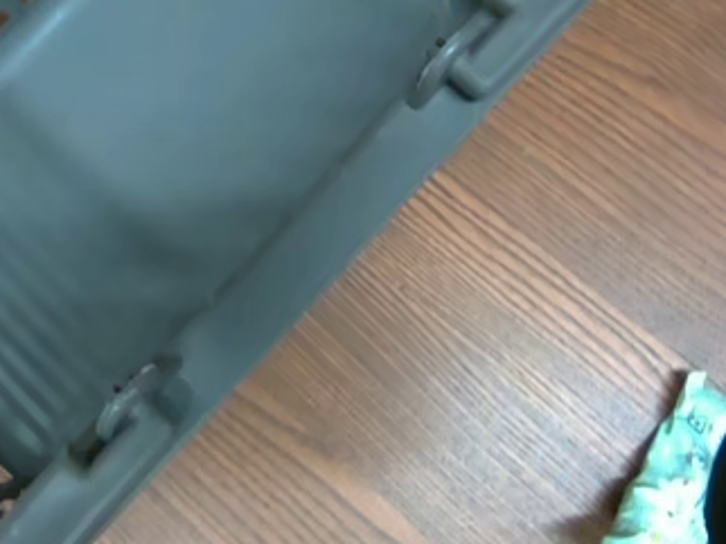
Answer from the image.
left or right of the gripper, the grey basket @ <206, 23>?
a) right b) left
b
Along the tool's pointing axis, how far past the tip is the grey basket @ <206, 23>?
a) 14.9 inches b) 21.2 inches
a
